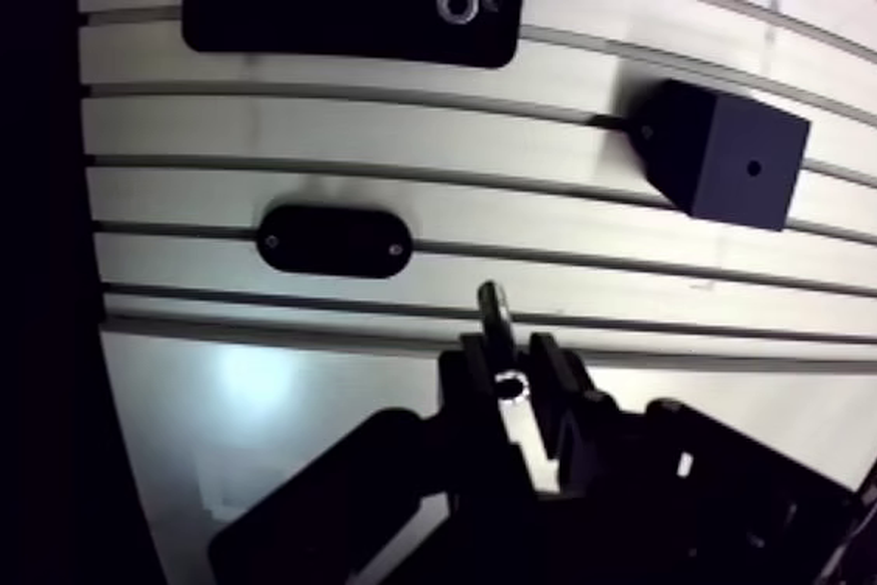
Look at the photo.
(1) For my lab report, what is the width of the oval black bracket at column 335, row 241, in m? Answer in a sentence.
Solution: A gripper closing on the oval black bracket at column 335, row 241 needs an opening of about 0.045 m.
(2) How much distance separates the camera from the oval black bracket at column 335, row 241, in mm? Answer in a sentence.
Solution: The range from the camera to the oval black bracket at column 335, row 241 is 385 mm.
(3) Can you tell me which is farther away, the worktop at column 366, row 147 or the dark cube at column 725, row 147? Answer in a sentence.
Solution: Out of the worktop at column 366, row 147 and the dark cube at column 725, row 147, the one further from the camera is the worktop.
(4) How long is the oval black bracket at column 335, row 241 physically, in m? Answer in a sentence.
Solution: Based on the photo, the length of the oval black bracket at column 335, row 241 is estimated at 0.105 m.
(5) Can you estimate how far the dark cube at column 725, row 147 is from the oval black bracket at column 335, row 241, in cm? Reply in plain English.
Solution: Straight-line distance, the oval black bracket at column 335, row 241 to the dark cube at column 725, row 147: 24.9 cm.
